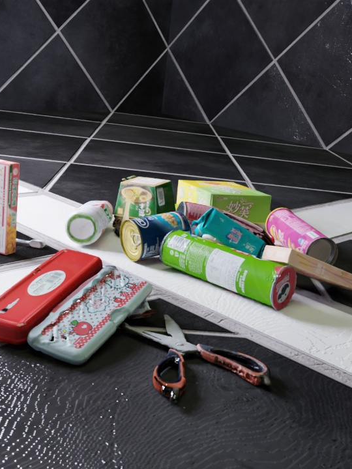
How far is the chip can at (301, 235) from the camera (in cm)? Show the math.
Edges: (265, 224), (337, 250)
Physical size across the line of sight ≈ 15.8 cm
Size in the image = √((337 − 265)² + (250 − 224)²) = 77 px
Focal length ≈ 600 px
Distance from the camera = focal length × physical size ÷ size in the image = 600 × 15.8 ÷ 77 = 123.1 cm
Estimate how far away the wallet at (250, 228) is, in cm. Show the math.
Edges: (221, 209), (270, 245)
Physical size across the line of sight ≈ 11.6 cm
Size in the image = √((270 − 221)² + (245 − 209)²) = 61 px
Distance from the camera = focal length × physical size ÷ size in the image = 600 × 11.6 ÷ 61 = 114.1 cm
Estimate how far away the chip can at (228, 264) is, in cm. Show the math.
Edges: (163, 240), (293, 292)
Physical size across the line of sight ≈ 23.3 cm
Size in the image = √((293 − 163)² + (292 − 240)²) = 140 px
Distance from the camera = focal length × physical size ÷ size in the image = 600 × 23.3 ÷ 140 = 99.9 cm
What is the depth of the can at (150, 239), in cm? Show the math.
Edges: (120, 243), (190, 225)
Physical size across the line of sight ≈ 12.9 cm
Size in the image = √((190 − 120)² + (243 − 225)²) = 72 px
Distance from the camera = focal length × physical size ÷ size in the image = 600 × 12.9 ÷ 72 = 107.5 cm
